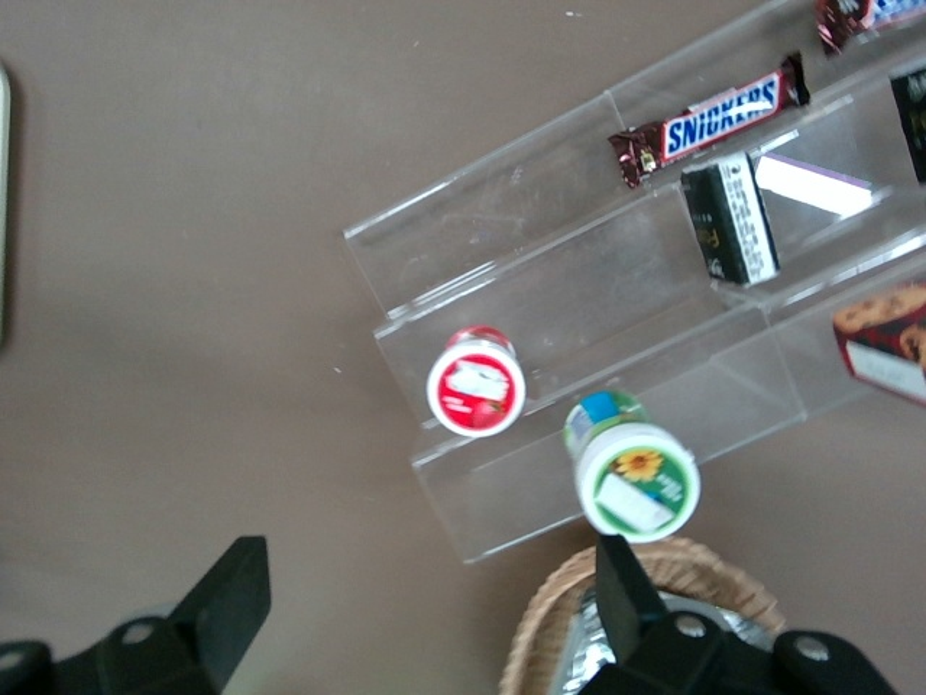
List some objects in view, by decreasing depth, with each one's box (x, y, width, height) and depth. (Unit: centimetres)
wicker basket: [499, 537, 285, 158]; 48.9 cm
silver foil packet: [547, 588, 227, 107]; 45.1 cm
brown Snickers bar: [609, 54, 201, 134]; 41.2 cm
small black box: [681, 153, 97, 132]; 31.9 cm
red white round container: [427, 326, 98, 111]; 31.2 cm
red cookie box: [833, 281, 93, 124]; 27.8 cm
green white round container: [564, 391, 136, 152]; 25.6 cm

